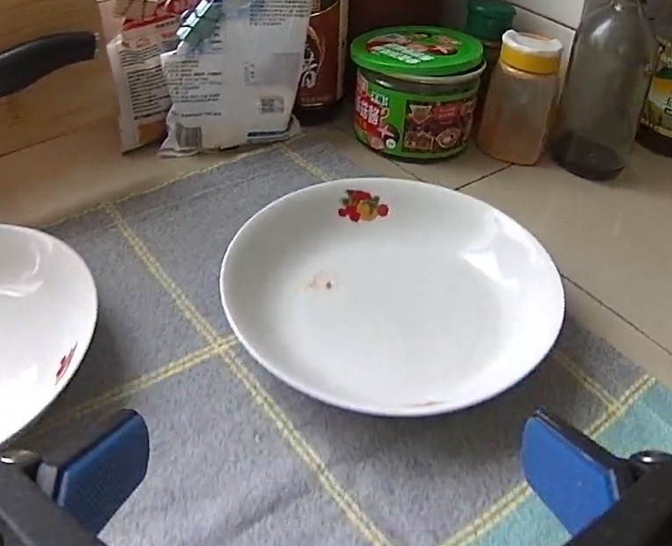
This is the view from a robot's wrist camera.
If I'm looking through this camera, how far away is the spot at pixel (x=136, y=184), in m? 0.474 m
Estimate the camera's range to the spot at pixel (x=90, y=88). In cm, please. 42.8 cm
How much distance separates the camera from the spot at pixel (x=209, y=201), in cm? 45.5 cm
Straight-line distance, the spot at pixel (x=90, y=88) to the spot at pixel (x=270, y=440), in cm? 28.2 cm
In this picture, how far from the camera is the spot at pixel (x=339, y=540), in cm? 26.4 cm
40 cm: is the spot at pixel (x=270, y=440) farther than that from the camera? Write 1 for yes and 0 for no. 0
